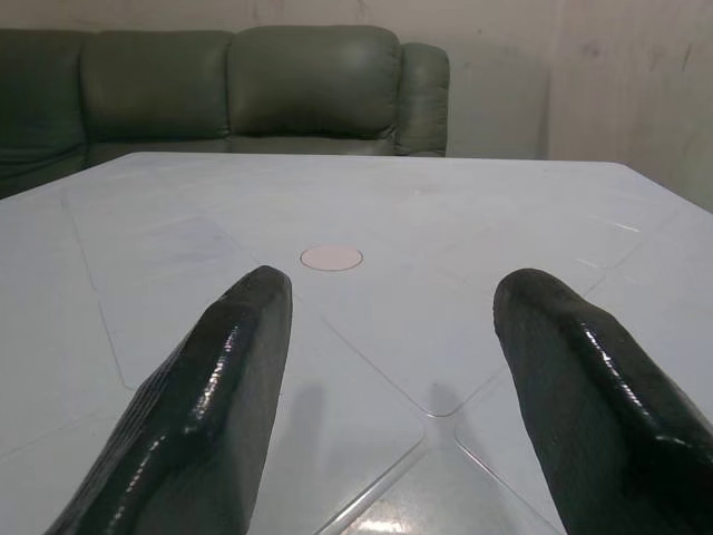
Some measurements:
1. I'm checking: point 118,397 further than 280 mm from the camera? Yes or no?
No.
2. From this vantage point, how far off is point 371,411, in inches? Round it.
8 in.
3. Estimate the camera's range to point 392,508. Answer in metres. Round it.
0.16 m.
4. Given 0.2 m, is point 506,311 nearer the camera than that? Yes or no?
Yes.
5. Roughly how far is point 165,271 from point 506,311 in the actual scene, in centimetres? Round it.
29 cm.
